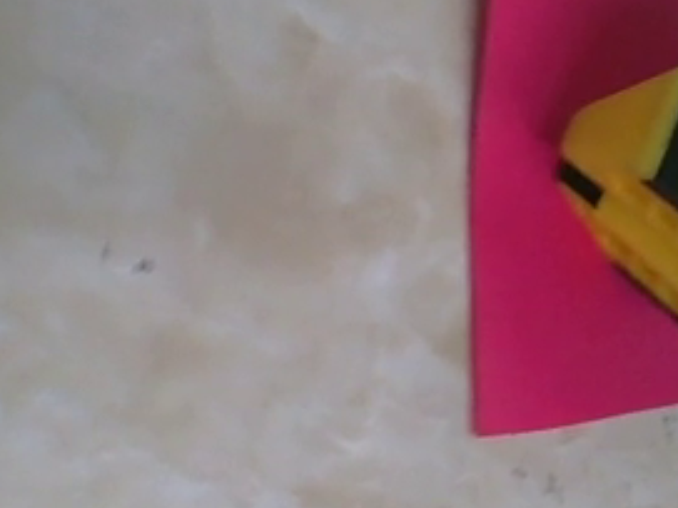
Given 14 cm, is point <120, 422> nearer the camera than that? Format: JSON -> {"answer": false}
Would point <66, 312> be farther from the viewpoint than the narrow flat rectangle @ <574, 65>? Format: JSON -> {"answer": false}
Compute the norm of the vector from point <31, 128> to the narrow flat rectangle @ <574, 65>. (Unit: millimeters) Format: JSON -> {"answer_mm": 169}
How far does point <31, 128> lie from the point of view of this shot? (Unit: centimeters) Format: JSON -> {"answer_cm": 21.6}
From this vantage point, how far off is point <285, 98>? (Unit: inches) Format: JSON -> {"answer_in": 9.9}
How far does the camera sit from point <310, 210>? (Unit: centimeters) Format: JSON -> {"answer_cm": 25.7}
